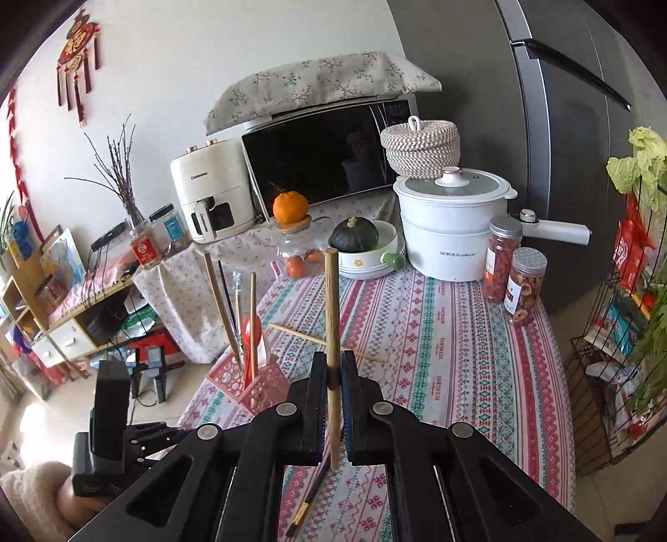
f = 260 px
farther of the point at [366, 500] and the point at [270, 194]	The point at [270, 194]
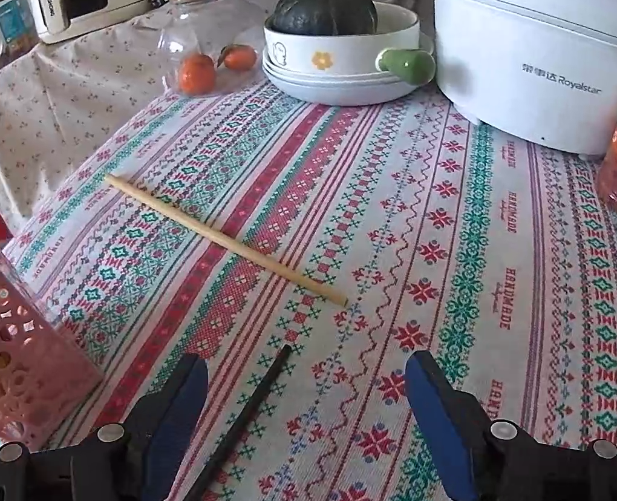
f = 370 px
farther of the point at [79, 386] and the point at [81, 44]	The point at [81, 44]
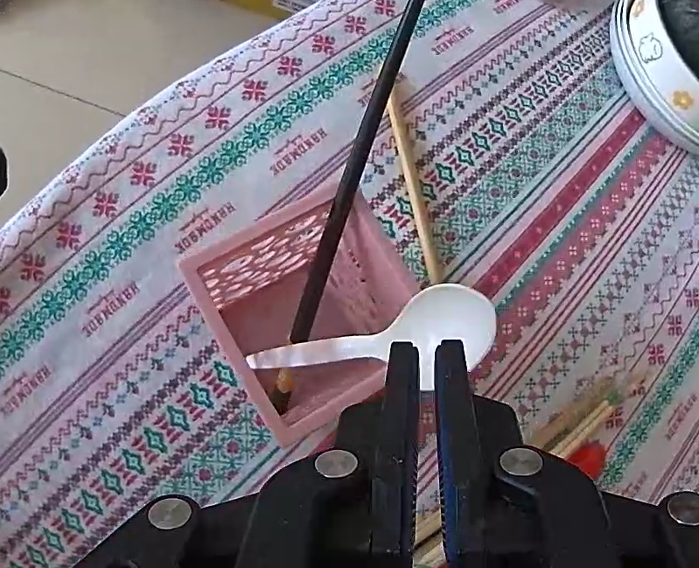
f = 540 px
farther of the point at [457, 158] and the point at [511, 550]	The point at [457, 158]
